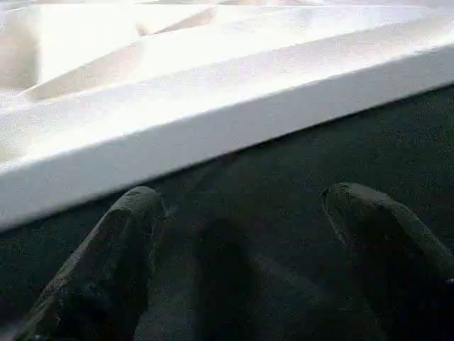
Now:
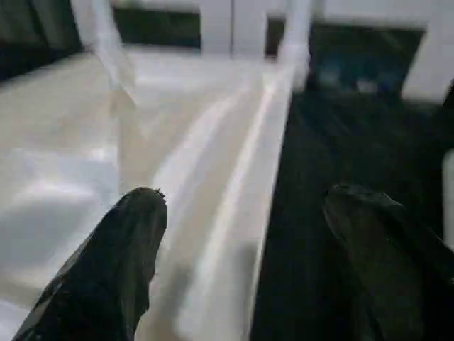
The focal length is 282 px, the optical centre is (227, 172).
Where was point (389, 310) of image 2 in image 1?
on the gripper
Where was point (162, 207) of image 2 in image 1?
on the gripper
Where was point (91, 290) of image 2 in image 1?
on the gripper
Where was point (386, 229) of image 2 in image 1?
on the gripper
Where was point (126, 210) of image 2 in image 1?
on the gripper
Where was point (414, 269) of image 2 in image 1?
on the gripper
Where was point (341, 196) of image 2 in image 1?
on the gripper
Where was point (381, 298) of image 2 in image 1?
on the gripper
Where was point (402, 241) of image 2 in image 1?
on the gripper
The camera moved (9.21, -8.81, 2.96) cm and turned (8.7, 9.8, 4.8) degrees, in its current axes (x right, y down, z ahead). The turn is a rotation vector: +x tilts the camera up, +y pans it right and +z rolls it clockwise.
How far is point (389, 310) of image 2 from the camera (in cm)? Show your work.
In image 1: it moves with the camera, so can't triangulate
Depth ≈ 7.7 cm
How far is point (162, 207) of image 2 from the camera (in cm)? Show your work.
In image 1: it moves with the camera, so can't triangulate
Depth ≈ 9.2 cm
